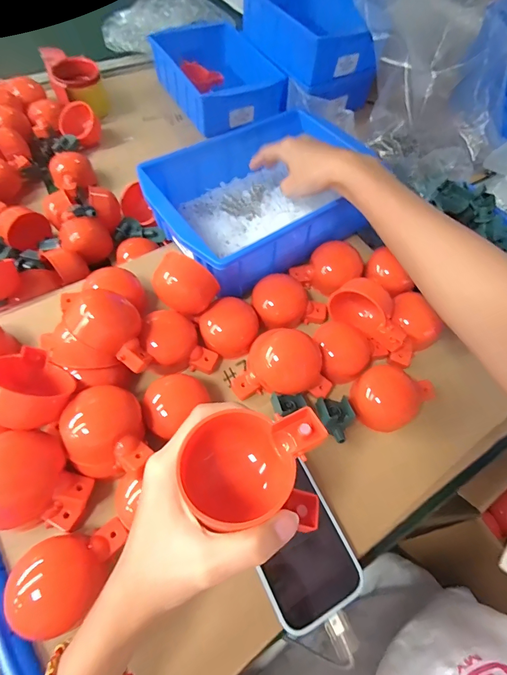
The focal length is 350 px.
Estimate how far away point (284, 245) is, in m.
0.38
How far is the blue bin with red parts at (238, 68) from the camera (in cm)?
68.3
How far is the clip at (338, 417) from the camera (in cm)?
33.8
